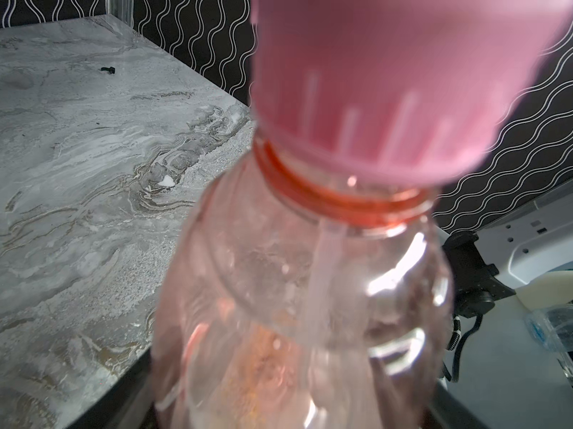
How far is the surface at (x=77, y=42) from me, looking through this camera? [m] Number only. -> 0.368
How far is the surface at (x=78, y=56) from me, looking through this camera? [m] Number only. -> 0.355
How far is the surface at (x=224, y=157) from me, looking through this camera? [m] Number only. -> 0.402
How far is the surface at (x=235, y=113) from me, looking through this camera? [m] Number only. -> 0.486
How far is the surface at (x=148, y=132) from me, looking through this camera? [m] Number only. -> 0.348
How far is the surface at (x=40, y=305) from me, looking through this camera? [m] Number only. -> 0.198
